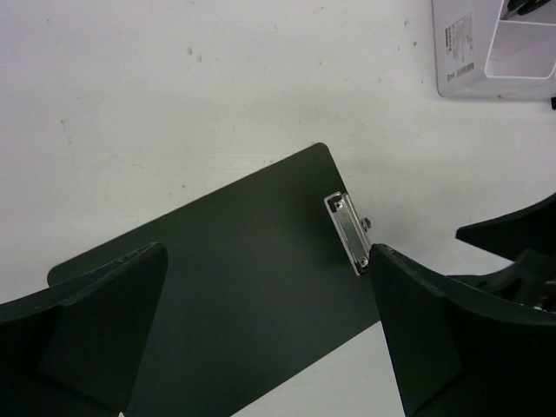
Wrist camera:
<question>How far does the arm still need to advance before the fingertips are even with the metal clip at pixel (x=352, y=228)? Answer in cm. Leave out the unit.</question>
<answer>15.1</answer>
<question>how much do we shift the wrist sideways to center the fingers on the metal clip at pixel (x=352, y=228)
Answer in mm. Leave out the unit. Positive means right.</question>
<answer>88</answer>
